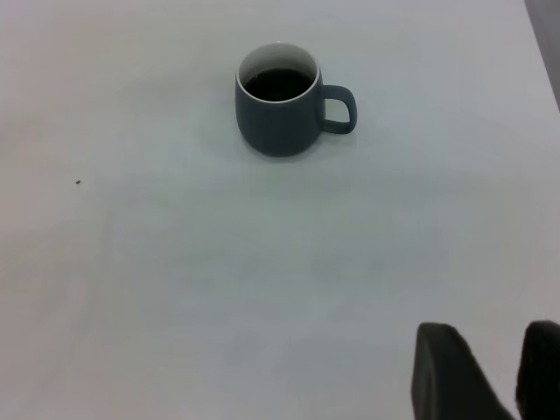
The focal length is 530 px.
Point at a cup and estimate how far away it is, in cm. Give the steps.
Pixel: (281, 115)
Edges: (268, 44), (310, 145)
Span in pixels = sqrt((310 - 268)**2 + (145 - 44)**2) = 109 px
True span ~ 11.1 cm
Distance from the camera = focal length * true span / span in pixels = 530 * 11.1 / 109 = 54.0 cm
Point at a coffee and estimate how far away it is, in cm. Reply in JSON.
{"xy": [276, 85], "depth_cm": 56.5}
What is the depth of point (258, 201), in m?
0.546
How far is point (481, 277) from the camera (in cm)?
50.1
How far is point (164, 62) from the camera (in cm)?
64.2
